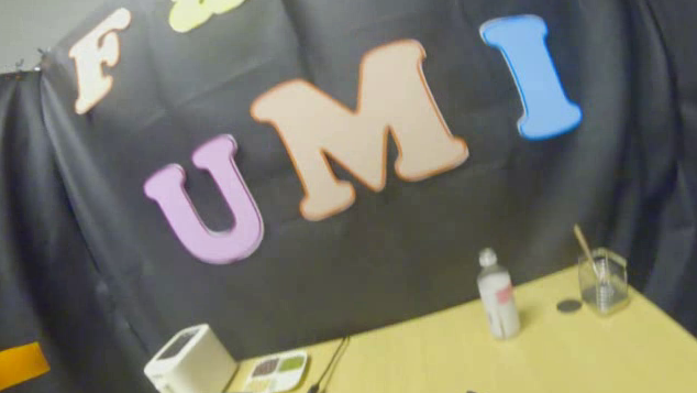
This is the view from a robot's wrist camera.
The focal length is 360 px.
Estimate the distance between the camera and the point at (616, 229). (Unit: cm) 65.5 cm
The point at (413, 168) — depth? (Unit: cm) 69.3 cm
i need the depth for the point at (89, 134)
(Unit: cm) 77.6 cm
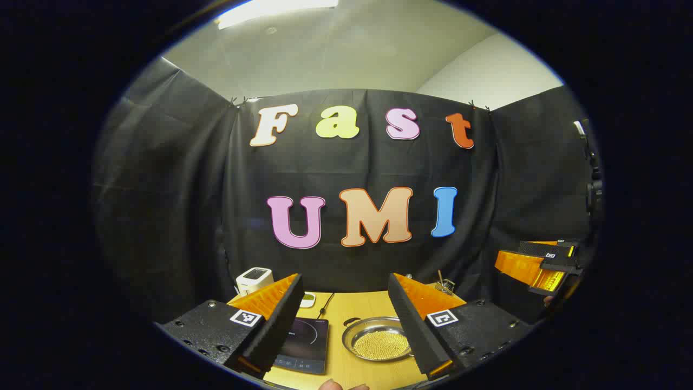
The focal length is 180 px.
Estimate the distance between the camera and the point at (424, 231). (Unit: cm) 77.8 cm
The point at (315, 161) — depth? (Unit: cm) 79.7 cm
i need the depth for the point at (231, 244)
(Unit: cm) 77.7 cm
